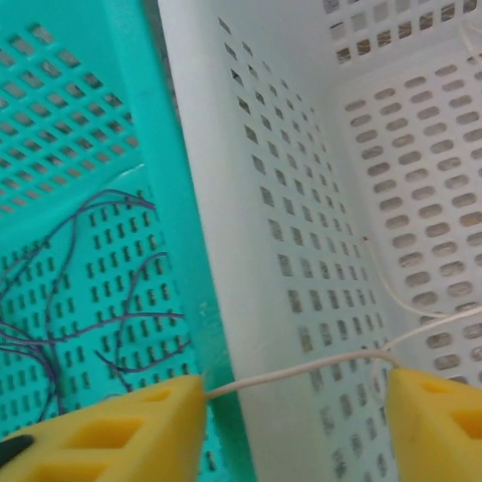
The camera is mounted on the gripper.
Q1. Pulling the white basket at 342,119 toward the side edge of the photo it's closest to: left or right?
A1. Right.

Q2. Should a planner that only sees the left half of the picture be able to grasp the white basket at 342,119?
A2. No.

